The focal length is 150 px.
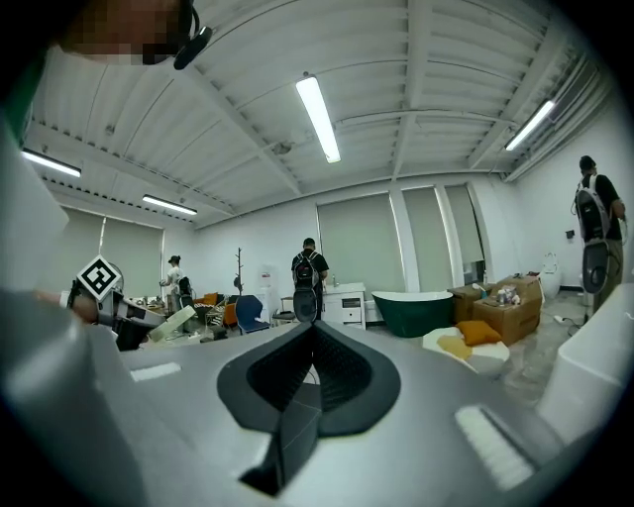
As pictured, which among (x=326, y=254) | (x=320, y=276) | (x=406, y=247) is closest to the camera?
(x=320, y=276)

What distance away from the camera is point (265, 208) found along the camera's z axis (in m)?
3.455

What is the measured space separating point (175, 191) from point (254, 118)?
2014mm

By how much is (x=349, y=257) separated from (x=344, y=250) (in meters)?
0.184

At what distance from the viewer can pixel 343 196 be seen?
2965mm

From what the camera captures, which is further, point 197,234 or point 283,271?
point 197,234

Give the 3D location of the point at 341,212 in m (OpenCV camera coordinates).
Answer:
(0.618, -0.722, 3.015)

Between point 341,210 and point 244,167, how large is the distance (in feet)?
6.536

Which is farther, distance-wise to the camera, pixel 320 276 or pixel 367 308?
pixel 367 308

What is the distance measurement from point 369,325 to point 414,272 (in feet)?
3.979

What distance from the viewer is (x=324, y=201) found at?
306.4cm

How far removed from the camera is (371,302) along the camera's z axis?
2.414 metres

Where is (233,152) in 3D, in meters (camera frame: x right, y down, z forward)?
(-1.129, -1.367, 1.818)

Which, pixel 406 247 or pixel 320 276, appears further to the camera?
pixel 406 247

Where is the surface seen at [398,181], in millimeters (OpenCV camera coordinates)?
(1766, -1327, 2637)

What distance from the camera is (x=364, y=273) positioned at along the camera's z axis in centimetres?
270.9

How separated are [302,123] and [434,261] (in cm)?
307.4

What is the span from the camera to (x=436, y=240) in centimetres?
234.1

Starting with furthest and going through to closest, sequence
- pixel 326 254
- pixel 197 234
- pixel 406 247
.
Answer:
1. pixel 197 234
2. pixel 326 254
3. pixel 406 247

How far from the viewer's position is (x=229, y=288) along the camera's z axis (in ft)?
11.419

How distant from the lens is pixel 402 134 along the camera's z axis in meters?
1.527

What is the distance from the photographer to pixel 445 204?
88.78 inches

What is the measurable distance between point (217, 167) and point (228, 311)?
2.664m
